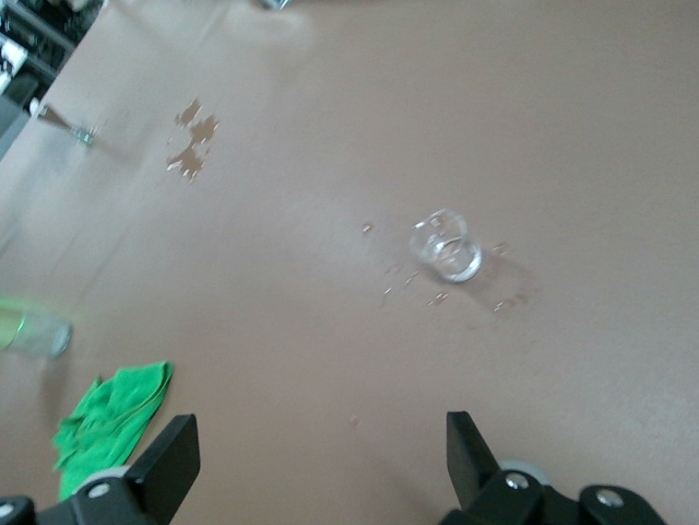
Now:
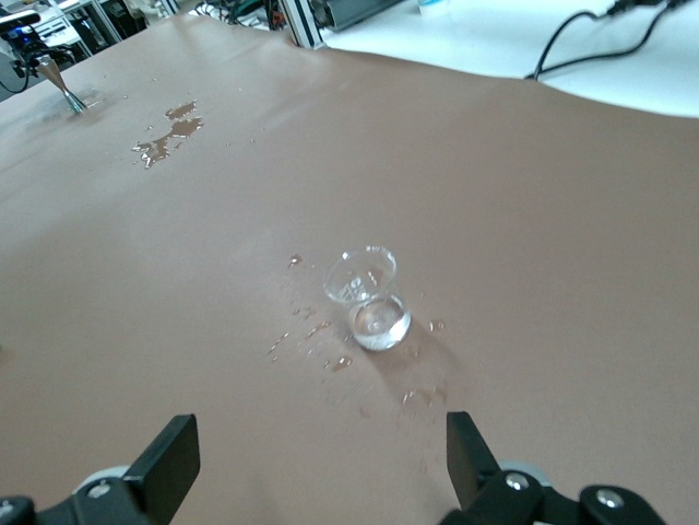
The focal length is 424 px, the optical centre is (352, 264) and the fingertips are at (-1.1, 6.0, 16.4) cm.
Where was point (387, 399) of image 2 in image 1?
[483, 313]
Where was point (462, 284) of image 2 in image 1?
[512, 210]
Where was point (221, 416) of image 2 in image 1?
[367, 359]
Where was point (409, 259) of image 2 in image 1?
[463, 201]
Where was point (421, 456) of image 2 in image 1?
[520, 344]
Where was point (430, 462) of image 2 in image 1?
[529, 346]
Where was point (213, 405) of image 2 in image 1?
[357, 355]
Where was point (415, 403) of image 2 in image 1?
[504, 309]
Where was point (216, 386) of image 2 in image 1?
[352, 342]
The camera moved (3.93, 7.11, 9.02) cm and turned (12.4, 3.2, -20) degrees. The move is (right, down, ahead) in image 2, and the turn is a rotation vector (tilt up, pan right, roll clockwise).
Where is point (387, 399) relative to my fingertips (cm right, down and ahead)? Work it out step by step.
Same point in image 1: (483, 313)
Lens distortion: small
Corrected for the turn = (483, 313) rotated by (-12.4, -3.2, 20) degrees = (423, 447)
Shift in y = 447 - 399 = 48 px
Pixels from centre = 447 - 264 = 183 px
Depth = (focal length · move down - pixels from centre · move ahead) / shift = (424 · 7.11 - 183 · 9.02) / 48 = (3014.64 - 1650.66) / 48 = 1363.98 / 48 = 28.4 cm
Right of the camera = (x - centre x) · depth / focal length = (387 - 352) · 28.4 / 424 = 2.3 cm
Down from the camera = (y - centre y) · depth / focal length = (399 - 264) · 28.4 / 424 = 9.0 cm
Offset = (right, down, depth) - fingertips = (2.3, 9.0, 28.4) - (-1.1, 6.0, 16.4) = (3.4, 3.0, 12.0) cm
Between the fingers? no
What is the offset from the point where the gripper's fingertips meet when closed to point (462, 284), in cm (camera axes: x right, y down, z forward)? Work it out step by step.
Same point in image 1: (512, 210)
Lens distortion: small
Corrected for the turn = (512, 210) rotated by (-12.4, -3.2, 20) degrees = (480, 354)
Shift in y = 354 - 284 = 70 px
Pixels from centre = 354 - 264 = 90 px
Depth = (focal length · move down - pixels from centre · move ahead) / shift = (424 · 7.11 - 90 · 9.02) / 70 = (3014.64 - 811.8) / 70 = 2202.84 / 70 = 31.5 cm
Right of the camera = (x - centre x) · depth / focal length = (462 - 352) · 31.5 / 424 = 8.2 cm
Down from the camera = (y - centre y) · depth / focal length = (284 - 264) · 31.5 / 424 = 1.5 cm
Offset = (right, down, depth) - fingertips = (8.2, 1.5, 31.5) - (-1.1, 6.0, 16.4) = (9.3, -4.5, 15.1) cm
Between the fingers? no
